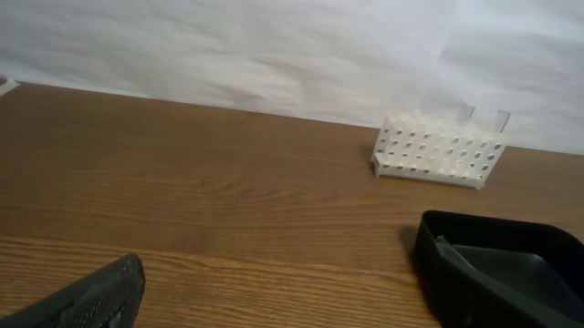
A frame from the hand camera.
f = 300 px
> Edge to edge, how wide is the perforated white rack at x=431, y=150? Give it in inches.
about 3.8 in
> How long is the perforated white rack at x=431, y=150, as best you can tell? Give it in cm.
about 19.2 cm
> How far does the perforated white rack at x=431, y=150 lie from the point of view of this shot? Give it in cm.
about 46.5 cm
